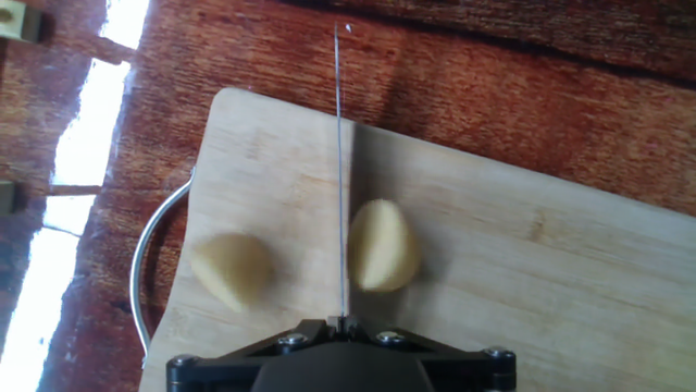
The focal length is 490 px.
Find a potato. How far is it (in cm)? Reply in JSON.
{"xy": [383, 244], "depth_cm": 24.2}
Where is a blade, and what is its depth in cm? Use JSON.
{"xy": [337, 94], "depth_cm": 30.0}
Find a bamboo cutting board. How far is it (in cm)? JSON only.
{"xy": [557, 279], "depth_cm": 28.7}
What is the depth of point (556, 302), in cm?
28.7
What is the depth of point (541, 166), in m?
0.300
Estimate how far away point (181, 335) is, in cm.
30.3
